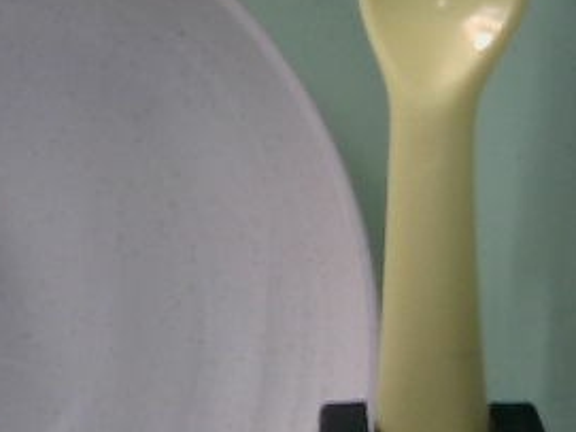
A straight line from the fork located at <441, 24> to the spot at <557, 252> would be 2.8 in long.
The camera is separated from the spot at <502, 1> by 6.4 in.
The distance between the camera and the fork located at <441, 24> comes out to 6.4 in.
Judging by eye, the plate located at <162, 303> is 8.7 in from the camera.
The actual distance between the spot at <530, 307> and the spot at <77, 92> is close to 4.3 in.
The camera is separated from the spot at <77, 92> by 8.6 in.
